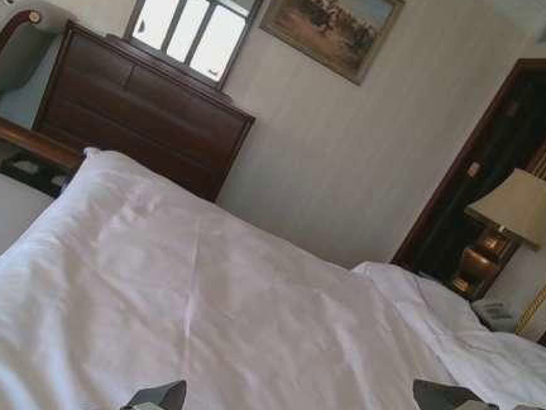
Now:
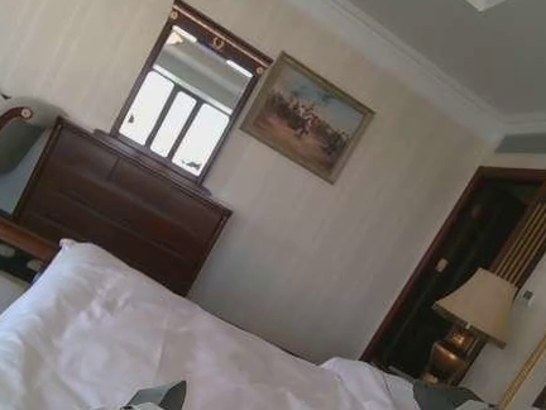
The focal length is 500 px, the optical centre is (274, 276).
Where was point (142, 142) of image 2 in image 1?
[157, 47]
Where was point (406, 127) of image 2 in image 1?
[439, 17]
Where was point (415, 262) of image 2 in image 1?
[445, 167]
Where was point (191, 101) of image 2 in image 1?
[204, 3]
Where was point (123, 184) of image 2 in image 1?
[141, 92]
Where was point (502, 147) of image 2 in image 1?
[545, 36]
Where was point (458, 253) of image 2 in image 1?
[492, 155]
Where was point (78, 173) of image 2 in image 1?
[95, 83]
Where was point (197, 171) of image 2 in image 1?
[216, 76]
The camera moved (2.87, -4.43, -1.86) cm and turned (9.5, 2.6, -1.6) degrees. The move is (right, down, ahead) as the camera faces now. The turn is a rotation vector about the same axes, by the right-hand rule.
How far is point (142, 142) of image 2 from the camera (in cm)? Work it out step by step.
In image 1: (157, 47)
Lens distortion: small
With the camera's turn undone = (157, 47) rotated by (-9.5, -2.6, 1.6) degrees = (146, 136)
Shift in y = 136 - 142 = -6 px, too small to triangulate
Depth by eye ~ 335.2 cm
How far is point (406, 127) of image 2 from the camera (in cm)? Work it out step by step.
In image 1: (439, 17)
Lens distortion: small
With the camera's turn undone = (439, 17) rotated by (-9.5, -2.6, 1.6) degrees = (410, 121)
Shift in y = 121 - 127 = -6 px, too small to triangulate
Depth by eye ~ 366.5 cm
